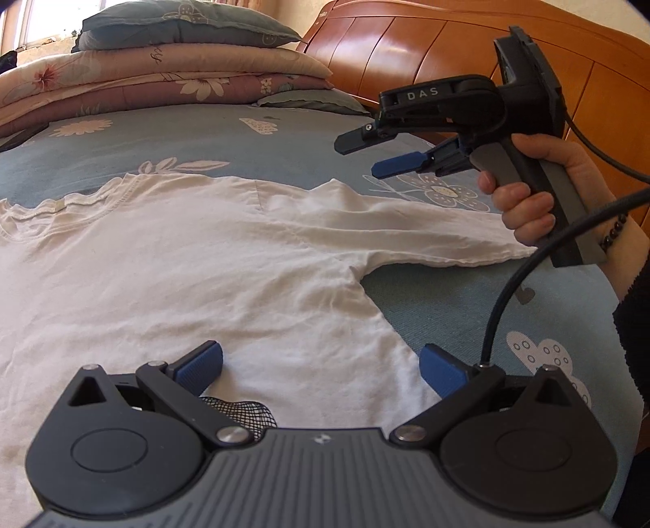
Question: Please determine how far apart the sleeve seen at x=438, y=239 and the polished wooden headboard seen at x=426, y=52 are. (in centimeters)
Answer: 87.2 cm

Question: From the camera's point of view, which is nearer: the polished wooden headboard seen at x=426, y=52 or the sleeve seen at x=438, y=239?
Answer: the sleeve

Question: For this image, determine the depth of the shirt seen at x=170, y=276. (in centimeters)
Answer: 18.2 cm

Question: The spot at pixel x=384, y=211 nearer to the lens than the spot at pixel x=270, y=134? Return a boolean.
Answer: true

